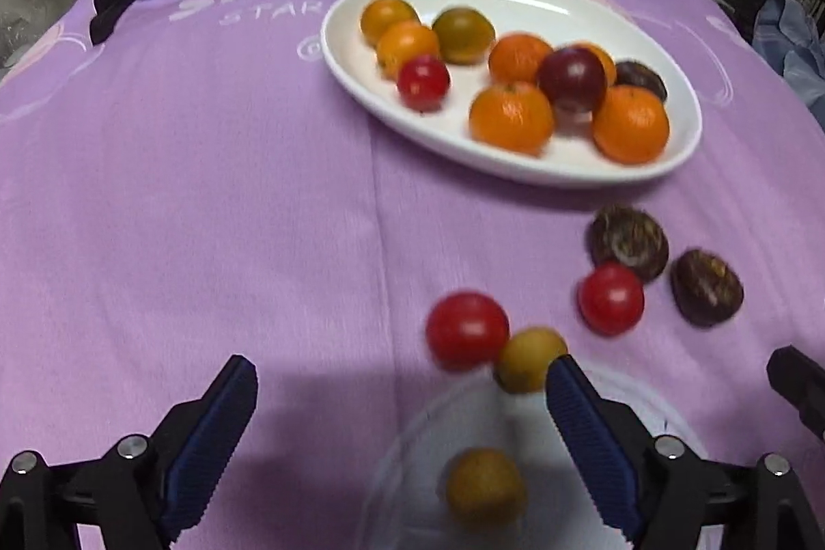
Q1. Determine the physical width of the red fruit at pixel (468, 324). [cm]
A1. 3.0 cm

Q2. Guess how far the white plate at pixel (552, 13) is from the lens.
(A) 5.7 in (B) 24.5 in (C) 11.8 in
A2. C

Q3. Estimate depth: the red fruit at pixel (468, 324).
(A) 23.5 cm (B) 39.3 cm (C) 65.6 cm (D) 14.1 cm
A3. D

